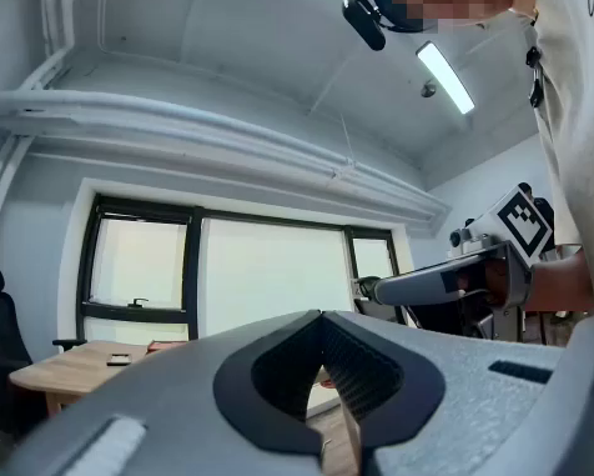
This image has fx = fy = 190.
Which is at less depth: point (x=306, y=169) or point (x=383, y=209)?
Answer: point (x=306, y=169)
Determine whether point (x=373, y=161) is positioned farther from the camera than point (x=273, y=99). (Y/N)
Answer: Y
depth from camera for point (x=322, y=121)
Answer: 2.28 meters
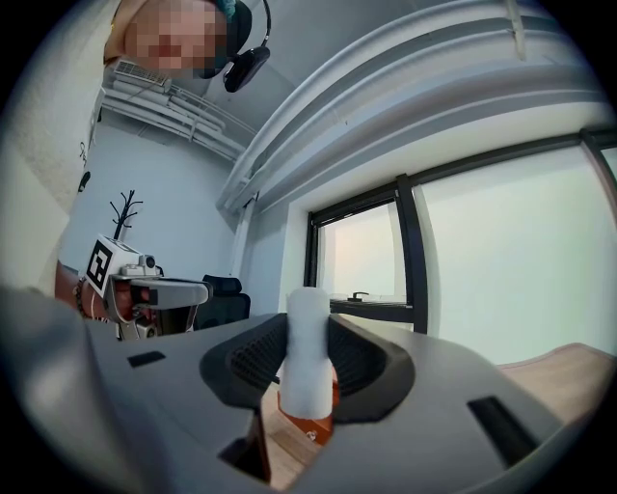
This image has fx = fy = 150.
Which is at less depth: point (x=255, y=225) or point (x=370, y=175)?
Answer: point (x=370, y=175)
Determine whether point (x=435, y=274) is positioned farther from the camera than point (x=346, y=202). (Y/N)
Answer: N
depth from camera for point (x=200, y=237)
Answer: 1.62 meters
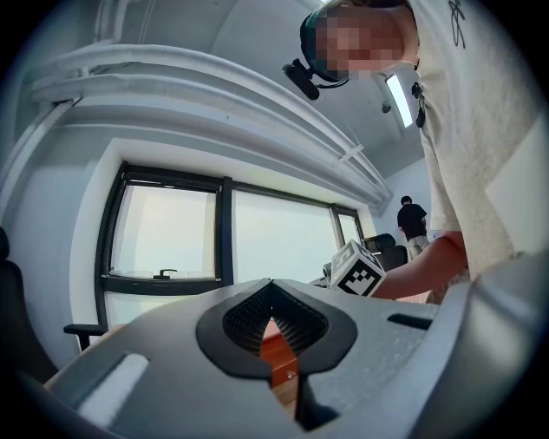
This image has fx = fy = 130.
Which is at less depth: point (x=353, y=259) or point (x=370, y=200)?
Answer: point (x=353, y=259)
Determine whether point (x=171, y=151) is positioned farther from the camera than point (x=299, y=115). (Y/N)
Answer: N
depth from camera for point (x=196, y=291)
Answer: 0.77 meters
